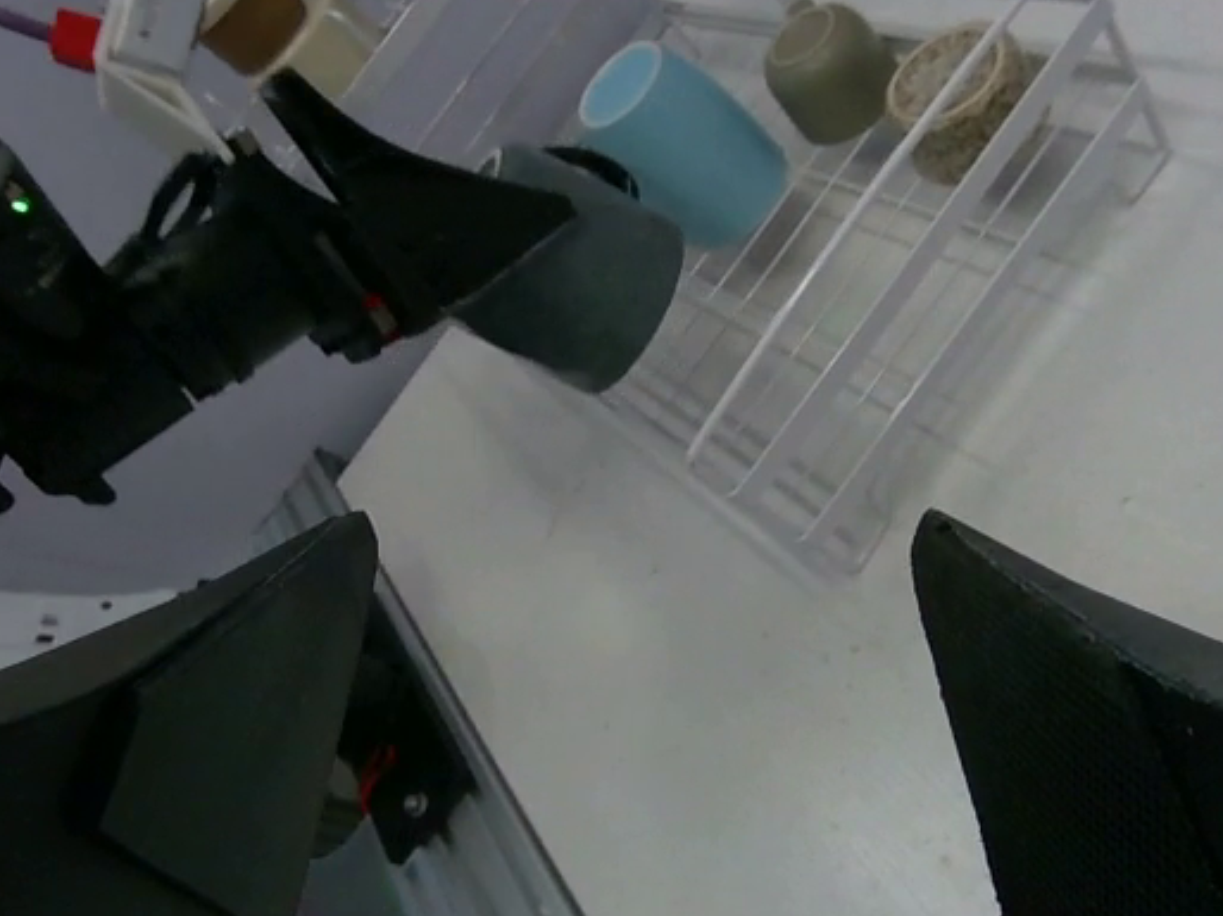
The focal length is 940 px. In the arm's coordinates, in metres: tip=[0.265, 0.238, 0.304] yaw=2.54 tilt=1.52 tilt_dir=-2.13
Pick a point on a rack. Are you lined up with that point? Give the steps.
Rack: pixel (862, 336)
Spot straight below the gripper: (1130, 818)
Gap right in the image ≈ -0.028 m
Gap up in the image ≈ 0.168 m
Image right, in the arm's axes = (cos(yaw), sin(yaw)) = (cos(2.54), sin(2.54)) = (-0.824, 0.566)
Image up, in the arm's axes = (-sin(yaw), cos(yaw)) = (-0.566, -0.824)
Move = gap right * image right + gap up * image up = -0.028 * (-0.824, 0.566) + 0.168 * (-0.566, -0.824) = (-0.072, -0.154) m
Goal = tip + move = (0.265, 0.238) + (-0.072, -0.154) = (0.193, 0.084) m
Distance to move = sqrt((-0.072)^2 + (-0.154)^2) = 0.170 m
Lined up (within 0.02 m)? 0.170 >= 0.02, so no
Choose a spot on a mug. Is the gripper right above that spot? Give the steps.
Mug: pixel (831, 63)
Spot straight below the gripper: (1130, 818)
Gap right in the image ≈ -0.022 m
Gap up in the image ≈ 0.352 m
Image right, in the arm's axes = (cos(yaw), sin(yaw)) = (cos(2.54), sin(2.54)) = (-0.824, 0.566)
Image up, in the arm's axes = (-sin(yaw), cos(yaw)) = (-0.566, -0.824)
Move = gap right * image right + gap up * image up = -0.022 * (-0.824, 0.566) + 0.352 * (-0.566, -0.824) = (-0.181, -0.302) m
Goal = tip + move = (0.265, 0.238) + (-0.181, -0.302) = (0.084, -0.064) m
Distance to move = sqrt((-0.181)^2 + (-0.302)^2) = 0.352 m
Lined up (within 0.02 m)? 0.352 >= 0.02, so no
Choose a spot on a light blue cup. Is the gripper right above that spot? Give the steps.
Light blue cup: pixel (710, 170)
Spot straight below the gripper: (1130, 818)
Gap right in the image ≈ -0.098 m
Gap up in the image ≈ 0.319 m
Image right, in the arm's axes = (cos(yaw), sin(yaw)) = (cos(2.54), sin(2.54)) = (-0.824, 0.566)
Image up, in the arm's axes = (-sin(yaw), cos(yaw)) = (-0.566, -0.824)
Move = gap right * image right + gap up * image up = -0.098 * (-0.824, 0.566) + 0.319 * (-0.566, -0.824) = (-0.100, -0.318) m
Goal = tip + move = (0.265, 0.238) + (-0.100, -0.318) = (0.165, -0.080) m
Distance to move = sqrt((-0.100)^2 + (-0.318)^2) = 0.333 m
Lined up (within 0.02 m)? 0.333 >= 0.02, so no
